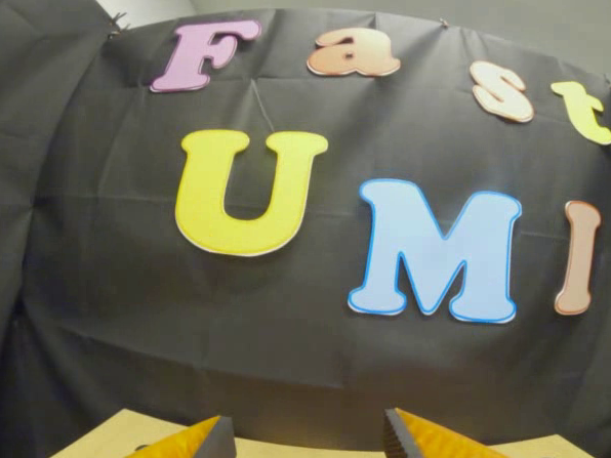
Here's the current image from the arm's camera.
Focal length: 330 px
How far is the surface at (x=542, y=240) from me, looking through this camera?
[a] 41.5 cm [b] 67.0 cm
b

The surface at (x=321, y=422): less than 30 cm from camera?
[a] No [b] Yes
a

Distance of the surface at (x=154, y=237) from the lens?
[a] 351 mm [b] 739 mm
b

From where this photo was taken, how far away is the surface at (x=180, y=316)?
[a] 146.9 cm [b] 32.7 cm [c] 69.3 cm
c

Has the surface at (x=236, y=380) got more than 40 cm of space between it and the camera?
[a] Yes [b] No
a

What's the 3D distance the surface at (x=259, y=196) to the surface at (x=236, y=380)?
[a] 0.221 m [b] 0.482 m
b

